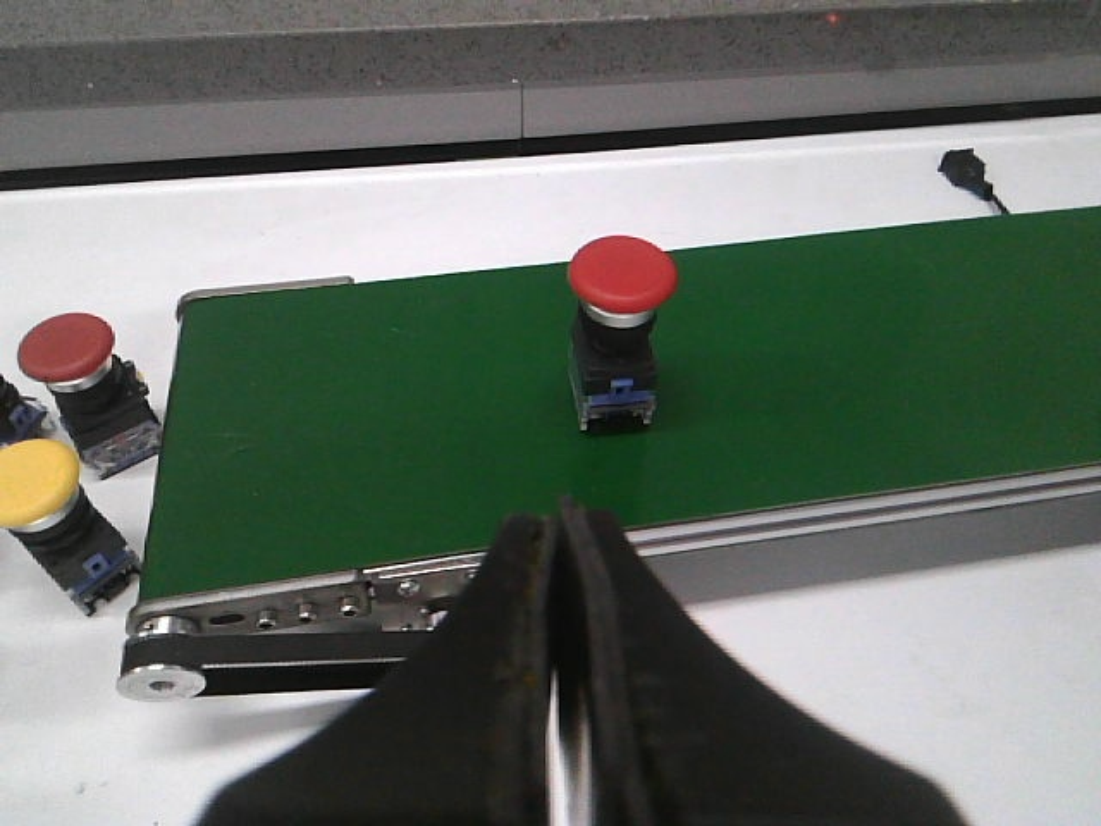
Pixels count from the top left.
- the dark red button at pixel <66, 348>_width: 3.8 centimetres
